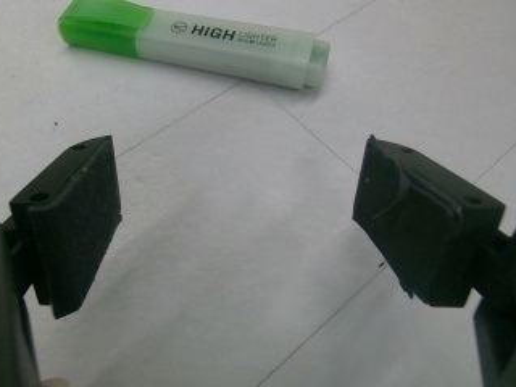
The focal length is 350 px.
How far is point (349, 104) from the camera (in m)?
0.15
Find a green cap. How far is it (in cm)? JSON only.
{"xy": [99, 23], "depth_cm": 15.4}
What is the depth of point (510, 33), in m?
0.16
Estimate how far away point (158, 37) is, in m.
0.15
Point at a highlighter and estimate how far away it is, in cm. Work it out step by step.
Location: (274, 55)
Endpoints: (60, 19), (324, 64)
Size in pixels = √((324 - 60)² + (64 - 19)²) = 268 px
Actual size ≈ 11.8 cm
Distance = focal length · actual size / size in pixels = 350 · 11.8 / 268 = 15.4 cm
